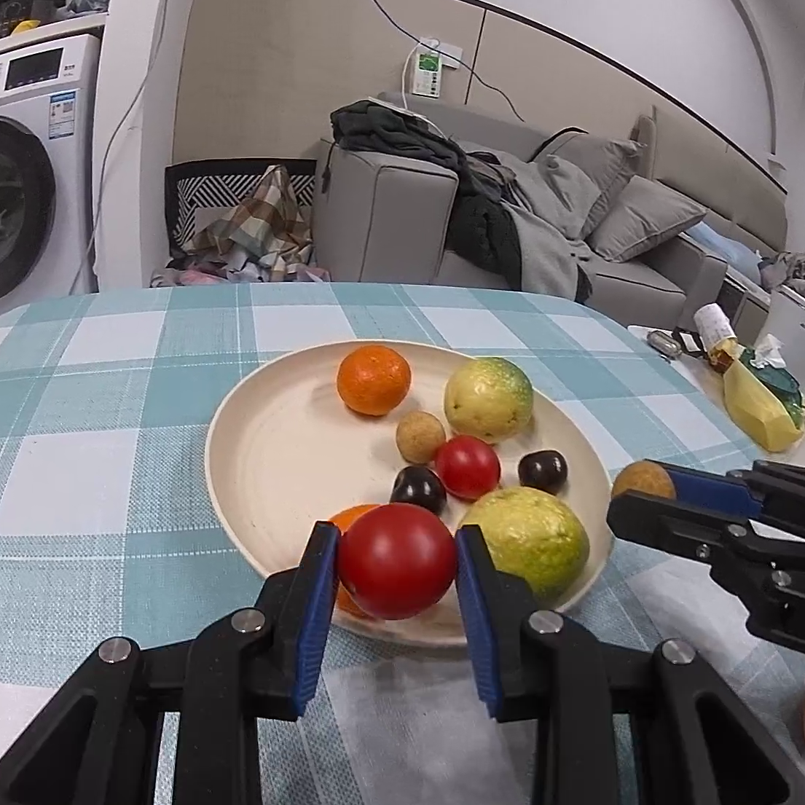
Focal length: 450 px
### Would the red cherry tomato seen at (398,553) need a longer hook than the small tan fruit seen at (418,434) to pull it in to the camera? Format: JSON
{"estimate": "no"}

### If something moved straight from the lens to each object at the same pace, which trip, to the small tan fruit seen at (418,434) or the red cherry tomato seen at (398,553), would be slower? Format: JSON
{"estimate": "the small tan fruit"}

